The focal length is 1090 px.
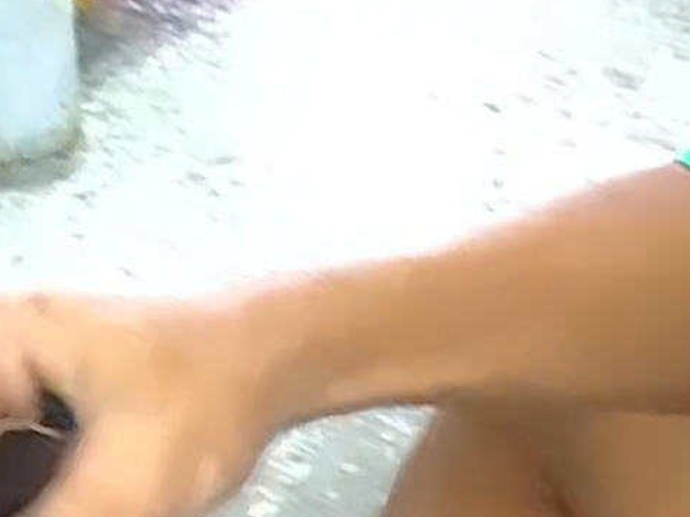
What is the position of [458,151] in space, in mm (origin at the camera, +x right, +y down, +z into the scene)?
(158, -149, 1530)

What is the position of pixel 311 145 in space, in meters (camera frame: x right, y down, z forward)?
(-0.045, -0.152, 1.464)

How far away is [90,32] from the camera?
1.599m

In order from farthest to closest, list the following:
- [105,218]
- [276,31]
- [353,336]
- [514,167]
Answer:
1. [276,31]
2. [514,167]
3. [105,218]
4. [353,336]

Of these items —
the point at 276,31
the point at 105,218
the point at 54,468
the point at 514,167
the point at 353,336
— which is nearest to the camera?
the point at 54,468

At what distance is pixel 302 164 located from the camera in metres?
1.450

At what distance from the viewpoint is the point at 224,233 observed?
128.4 centimetres

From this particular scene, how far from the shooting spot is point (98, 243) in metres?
1.201

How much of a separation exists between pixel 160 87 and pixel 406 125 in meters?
0.347

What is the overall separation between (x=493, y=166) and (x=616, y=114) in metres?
0.268

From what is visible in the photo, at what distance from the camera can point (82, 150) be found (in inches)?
53.49

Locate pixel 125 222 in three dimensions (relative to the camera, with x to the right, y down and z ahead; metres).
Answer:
(-0.253, -0.041, 1.239)

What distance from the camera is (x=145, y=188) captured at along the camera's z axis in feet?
4.264

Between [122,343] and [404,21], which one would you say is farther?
[404,21]

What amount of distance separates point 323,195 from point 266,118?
0.131 metres

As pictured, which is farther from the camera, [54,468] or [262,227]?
[262,227]

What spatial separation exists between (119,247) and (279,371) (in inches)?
36.43

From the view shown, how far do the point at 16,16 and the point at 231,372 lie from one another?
1058 mm

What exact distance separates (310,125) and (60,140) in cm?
34.1

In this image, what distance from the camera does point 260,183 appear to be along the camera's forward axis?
141.4 cm

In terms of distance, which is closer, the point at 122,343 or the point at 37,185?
the point at 122,343

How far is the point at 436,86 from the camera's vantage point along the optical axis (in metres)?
1.577

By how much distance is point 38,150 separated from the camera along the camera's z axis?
1.326 meters
